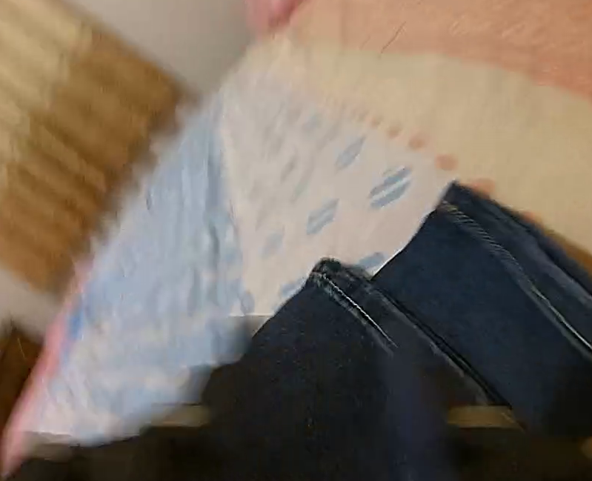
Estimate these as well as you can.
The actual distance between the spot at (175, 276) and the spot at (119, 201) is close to 2.059 meters.
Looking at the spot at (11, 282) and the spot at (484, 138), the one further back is the spot at (11, 282).
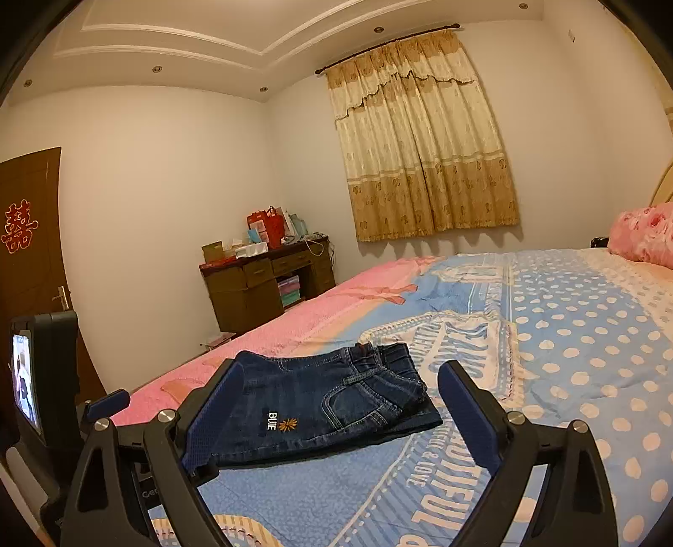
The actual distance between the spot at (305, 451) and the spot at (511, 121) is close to 2.376 meters.
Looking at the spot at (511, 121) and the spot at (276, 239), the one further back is the spot at (276, 239).
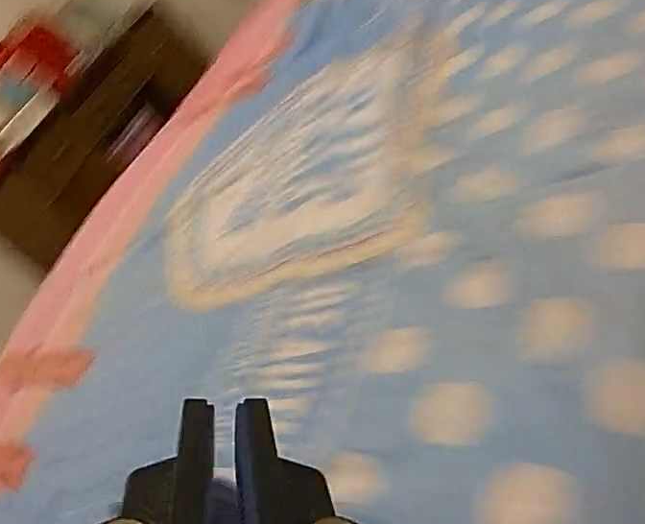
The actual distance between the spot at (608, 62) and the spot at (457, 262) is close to 0.161 meters.
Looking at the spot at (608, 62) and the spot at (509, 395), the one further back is the spot at (608, 62).
